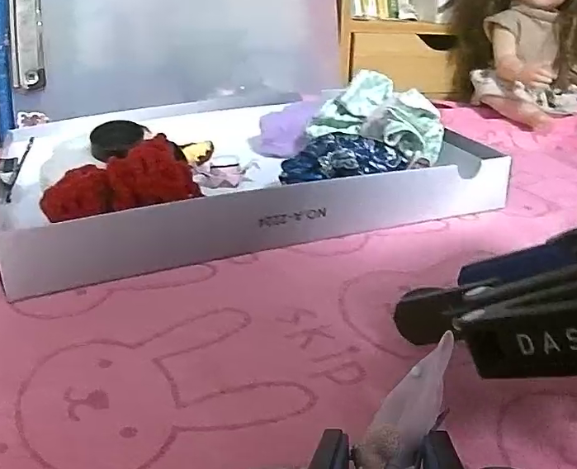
- What's the range from the camera to the long-haired doll at column 532, row 22? Answer in a sentence. If something is missing from the image, reply unknown.
- From where the picture was taken, the long-haired doll at column 532, row 22 is about 24.0 inches away.
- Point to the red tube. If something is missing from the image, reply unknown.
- unknown
- Which is at a greater distance from the camera, point column 210, row 246 or point column 103, row 432? Answer in a sentence.
- When point column 210, row 246 and point column 103, row 432 are compared by camera distance, the farther is point column 210, row 246.
- What's the camera depth reading for point column 219, row 13? Answer in a sentence.
- The depth at point column 219, row 13 is 22.1 inches.
